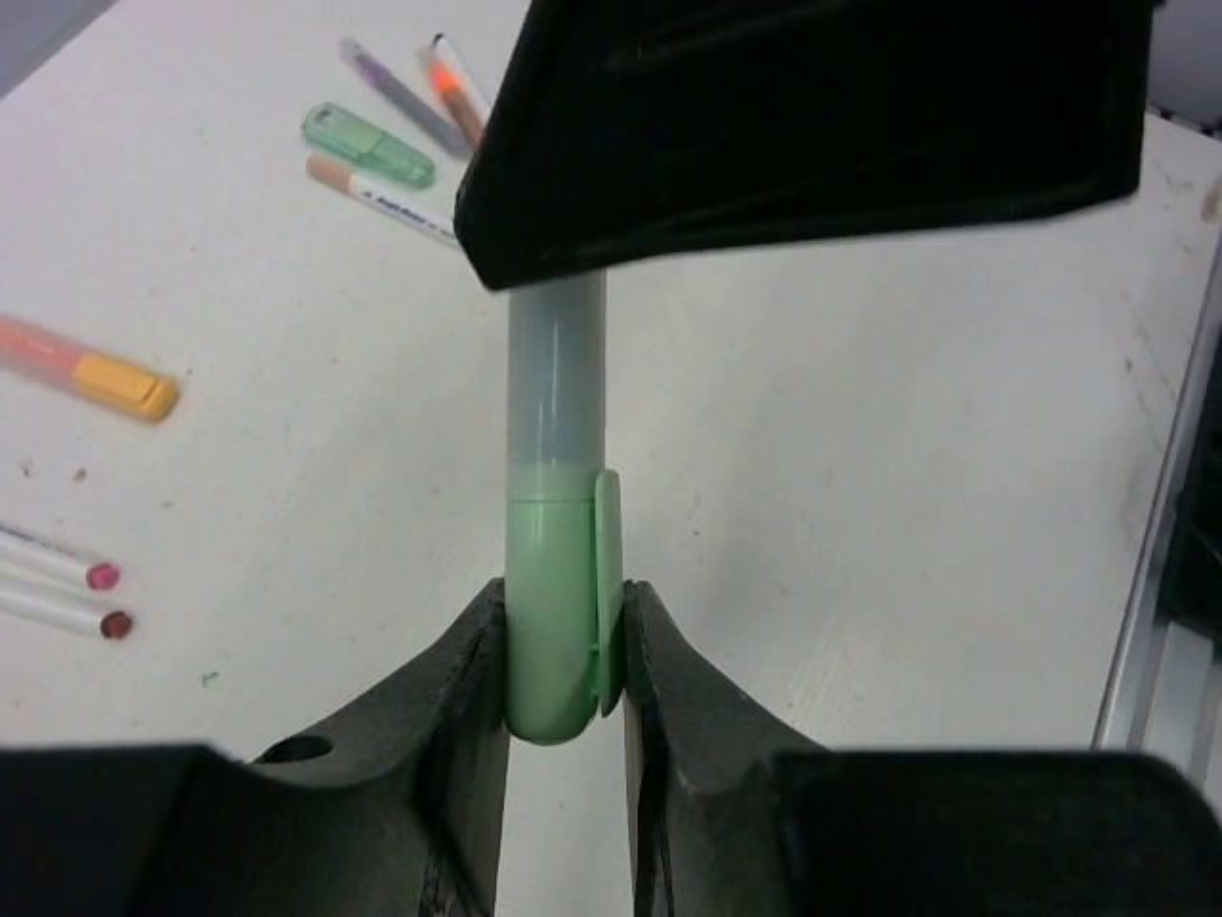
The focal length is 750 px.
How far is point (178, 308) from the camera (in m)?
0.399
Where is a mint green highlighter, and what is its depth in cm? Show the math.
Pixel: (562, 497)
Opposite edges: (506, 509), (617, 509)
Span in pixels = 617 − 506 = 111 px
Actual span ≈ 1.8 cm
Distance from the camera = focal length × actual span ÷ span in pixels = 750 × 1.8 ÷ 111 = 12.2 cm
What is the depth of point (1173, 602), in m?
0.361
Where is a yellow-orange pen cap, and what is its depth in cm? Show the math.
Pixel: (107, 381)
Opposite edges: (73, 369), (172, 403)
Span in pixels = √((172 − 73)² + (403 − 369)²) = 105 px
Actual span ≈ 4.9 cm
Distance from the camera = focal length × actual span ÷ span in pixels = 750 × 4.9 ÷ 105 = 35.0 cm
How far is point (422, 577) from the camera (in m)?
0.355
